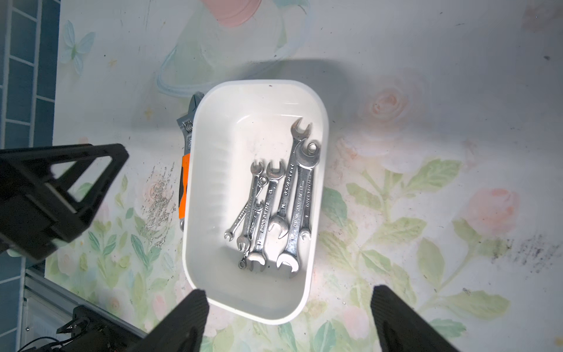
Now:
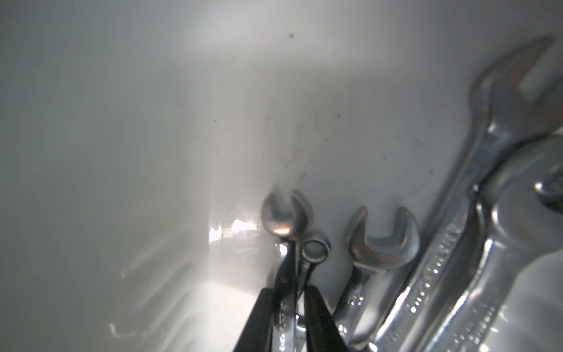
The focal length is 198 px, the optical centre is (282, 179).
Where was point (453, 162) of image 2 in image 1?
[288, 145]
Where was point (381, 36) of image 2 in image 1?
[266, 119]
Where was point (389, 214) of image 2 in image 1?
[276, 162]
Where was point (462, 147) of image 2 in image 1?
[289, 141]
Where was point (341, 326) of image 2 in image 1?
[268, 203]
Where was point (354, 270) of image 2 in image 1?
[270, 182]
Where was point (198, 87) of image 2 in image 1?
[229, 132]
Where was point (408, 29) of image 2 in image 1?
[271, 117]
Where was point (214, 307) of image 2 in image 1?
[228, 202]
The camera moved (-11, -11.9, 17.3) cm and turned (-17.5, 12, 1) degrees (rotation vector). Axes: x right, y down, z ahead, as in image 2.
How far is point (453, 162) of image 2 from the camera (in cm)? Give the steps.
In image 1: (288, 145)
Lens distortion: small
Without the rotation = (288, 145) rotated by (17.5, -12, -1) degrees = (243, 76)
Disparity in x = 243 - 453 = -210 px
Pixels from centre = 243 - 282 = -39 px
Depth = (focal length * move right - pixels from centre * move ahead) / disparity = (198 * (-11) - (-39) * 17.3) / (-210) = (-2178 - (-674.7)) / (-210) = -1503.3 / (-210) = 7.2 cm
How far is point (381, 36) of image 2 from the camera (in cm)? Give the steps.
In image 1: (266, 119)
Lens distortion: small, but non-square pixels can throw off triangulation
Estimated depth ≈ 6.1 cm
